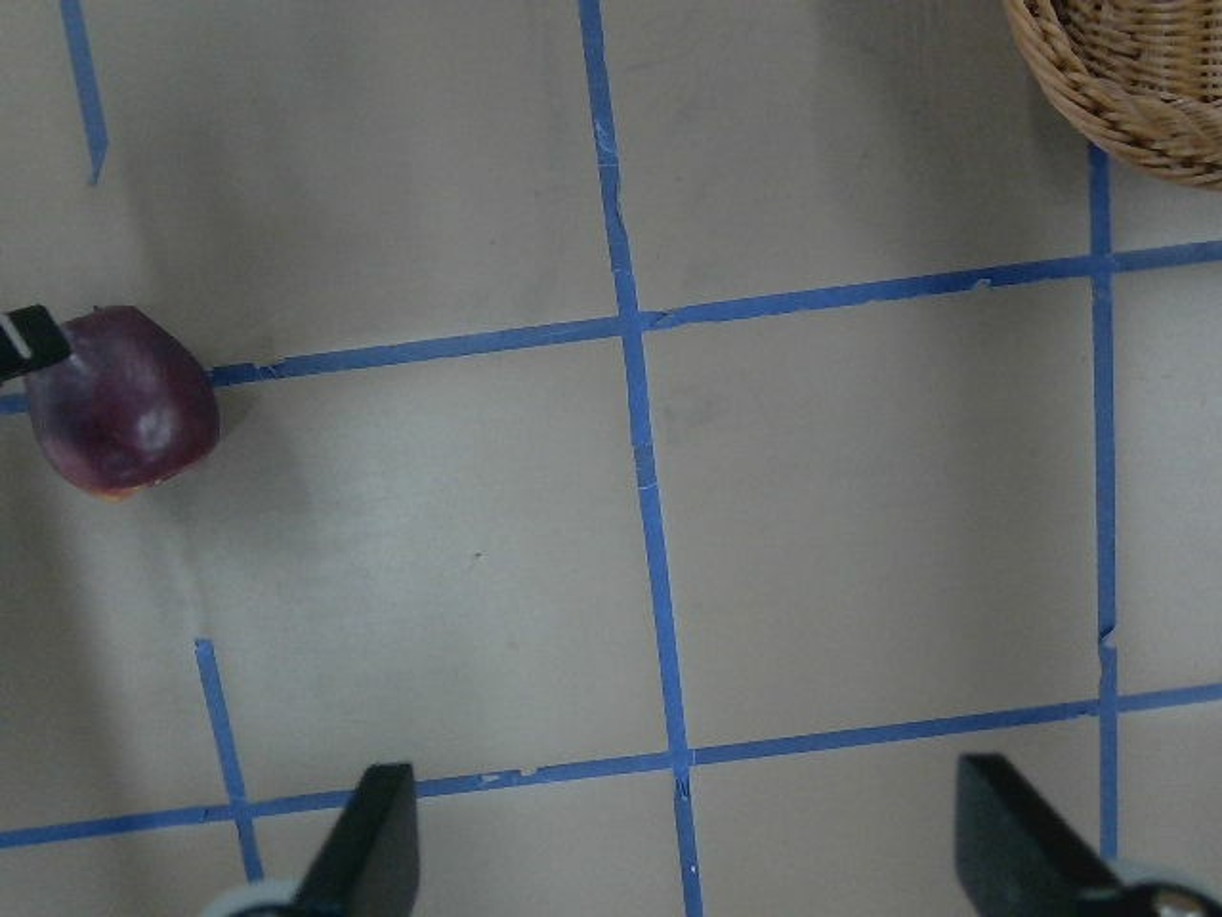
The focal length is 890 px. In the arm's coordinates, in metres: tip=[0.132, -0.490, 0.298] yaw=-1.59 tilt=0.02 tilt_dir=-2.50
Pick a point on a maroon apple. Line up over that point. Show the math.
Maroon apple: at (125, 415)
Spot straight below the gripper: (635, 504)
Error right in the picture ~ -0.226 m
Error up in the picture ~ 0.056 m
Picture right, in the arm's axes = (cos(yaw), sin(yaw)) = (cos(-1.59), sin(-1.59)) = (-0.019, -1.000)
Picture up, in the arm's axes = (-sin(yaw), cos(yaw)) = (1.000, -0.019)
Move = error right * picture right + error up * picture up = -0.226 * (-0.019, -1.000) + 0.056 * (1.000, -0.019) = (0.060, 0.225) m
Goal = tip + move = (0.132, -0.490) + (0.060, 0.225) = (0.192, -0.265) m
Distance to move = sqrt(0.060**2 + 0.225**2) = 0.233 m
Already lined up (within 0.02 m)? 0.233 >= 0.02, so no
